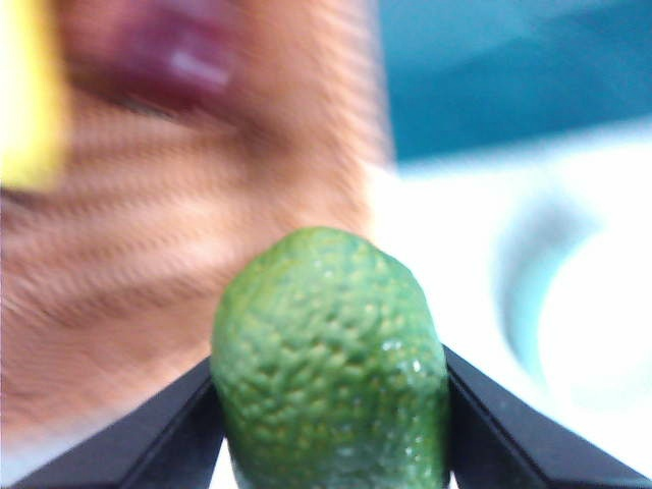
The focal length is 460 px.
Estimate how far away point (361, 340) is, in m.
0.088
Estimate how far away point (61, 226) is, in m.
0.217
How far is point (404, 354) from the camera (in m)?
0.091
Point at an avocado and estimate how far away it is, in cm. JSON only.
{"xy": [331, 367], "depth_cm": 8.6}
